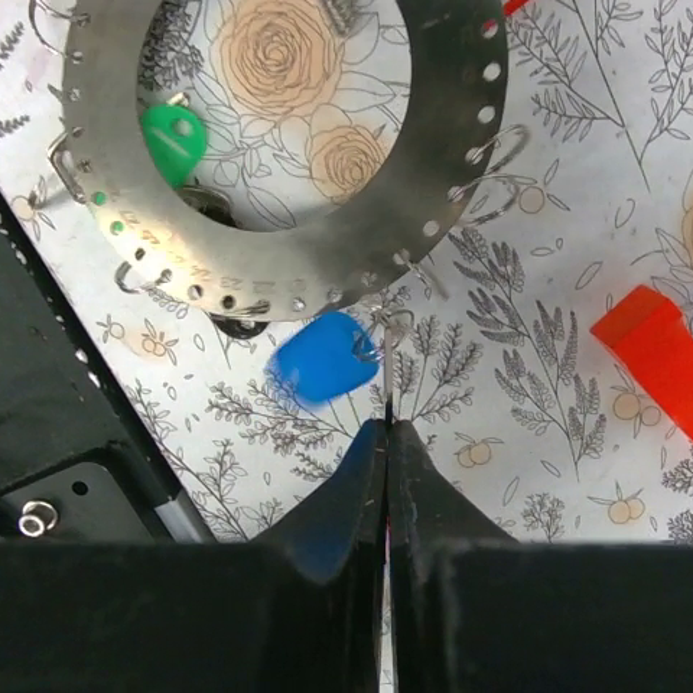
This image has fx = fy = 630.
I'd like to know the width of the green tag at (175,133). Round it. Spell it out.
two centimetres

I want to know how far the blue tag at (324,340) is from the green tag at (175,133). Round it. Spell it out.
nine centimetres

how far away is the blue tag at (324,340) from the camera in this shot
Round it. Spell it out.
twenty-three centimetres

